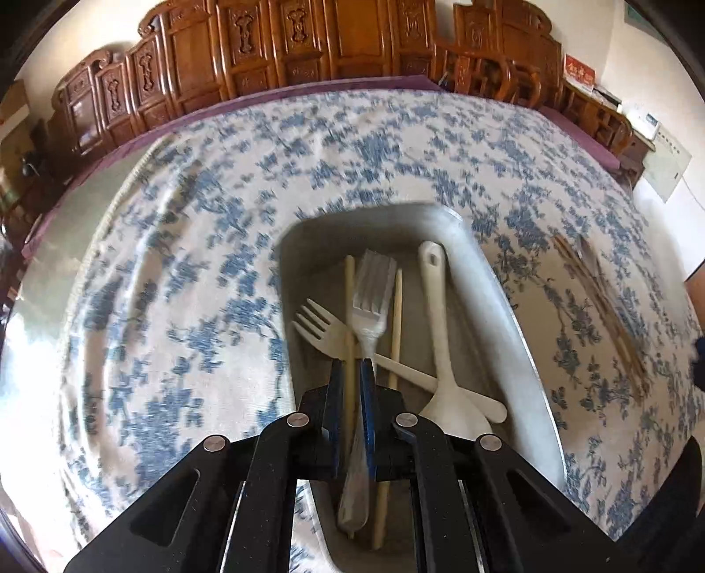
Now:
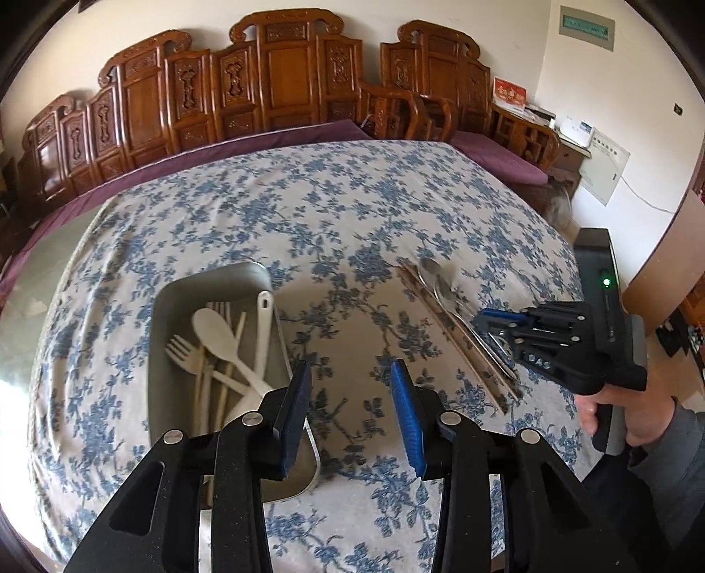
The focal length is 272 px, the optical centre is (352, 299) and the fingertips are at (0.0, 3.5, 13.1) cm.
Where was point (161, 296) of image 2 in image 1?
[290, 238]
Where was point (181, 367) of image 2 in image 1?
[316, 349]
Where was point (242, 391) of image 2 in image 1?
[427, 385]
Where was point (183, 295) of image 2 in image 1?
[313, 241]
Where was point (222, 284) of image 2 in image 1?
[382, 227]
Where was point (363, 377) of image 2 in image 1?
[548, 362]
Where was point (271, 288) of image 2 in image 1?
[441, 240]
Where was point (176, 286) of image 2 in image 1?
[309, 226]
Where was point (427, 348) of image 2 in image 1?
[592, 333]
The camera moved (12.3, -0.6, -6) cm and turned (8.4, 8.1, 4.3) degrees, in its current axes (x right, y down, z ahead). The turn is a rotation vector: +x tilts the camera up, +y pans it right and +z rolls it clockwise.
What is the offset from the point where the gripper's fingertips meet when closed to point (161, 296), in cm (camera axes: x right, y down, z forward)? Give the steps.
In image 1: (290, 238)
Lens distortion: too large to triangulate
Estimated depth ≈ 21.7 cm
Right of the camera ≈ -18.6 cm
Down from the camera ≈ -0.3 cm
Offset = (right, down, depth) - fingertips = (-18.6, -0.3, 21.7) - (0.0, 3.5, 13.1) = (-18.6, -3.8, 8.6) cm
Between the fingers? no
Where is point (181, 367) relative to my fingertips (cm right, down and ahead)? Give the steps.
In image 1: (316, 349)
Lens distortion: too large to triangulate
Estimated depth ≈ 22.2 cm
Right of the camera ≈ -16.7 cm
Down from the camera ≈ 6.6 cm
Offset = (right, down, depth) - fingertips = (-16.7, 6.6, 22.2) - (0.0, 3.5, 13.1) = (-16.7, 3.1, 9.1) cm
Between the fingers? no
